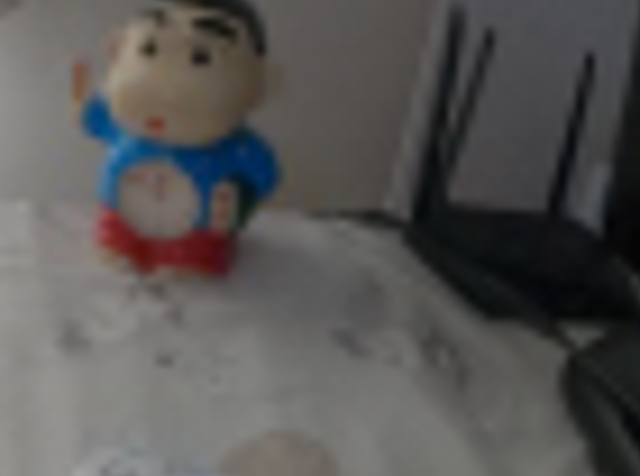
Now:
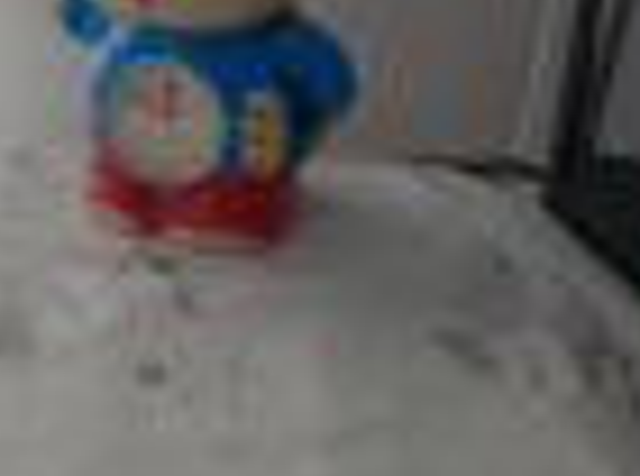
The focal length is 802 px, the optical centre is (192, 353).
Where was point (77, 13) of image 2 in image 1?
[95, 120]
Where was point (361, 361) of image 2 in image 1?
[286, 351]
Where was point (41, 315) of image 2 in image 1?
[88, 325]
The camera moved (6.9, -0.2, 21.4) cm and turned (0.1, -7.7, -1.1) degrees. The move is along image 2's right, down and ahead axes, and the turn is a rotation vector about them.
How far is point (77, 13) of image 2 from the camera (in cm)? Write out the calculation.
Match in image 1: (95, 120)
Lens distortion: too large to triangulate
Depth by eye ≈ 38.5 cm
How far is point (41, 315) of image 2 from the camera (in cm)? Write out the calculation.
Match in image 1: (88, 325)
Lens distortion: small
Corrected for the turn = (88, 325) rotated by (-0.1, 7.7, 1.1) degrees = (197, 326)
Parallax in x = 197 − 41 = 156 px
Pixels from centre = 197 − 192 = 5 px
Depth = (focal length × move right − pixels from centre × move ahead) / parallax = (802 × 6.9 − 5 × 21.4) / 156 = (5533.8 − 107) / 156 = 5426.8 / 156 = 34.8 cm
